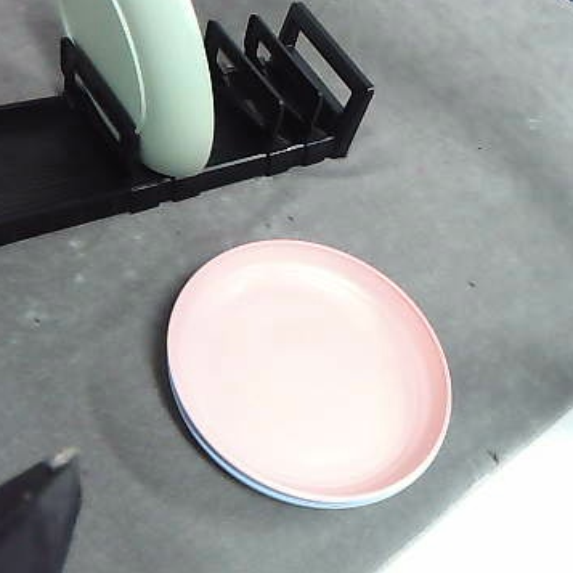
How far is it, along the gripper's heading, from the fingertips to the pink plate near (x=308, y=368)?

35.9 centimetres

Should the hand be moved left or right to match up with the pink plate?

Left

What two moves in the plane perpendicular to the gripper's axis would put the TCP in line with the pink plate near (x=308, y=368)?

2.0 centimetres to the left, 16.0 centimetres down

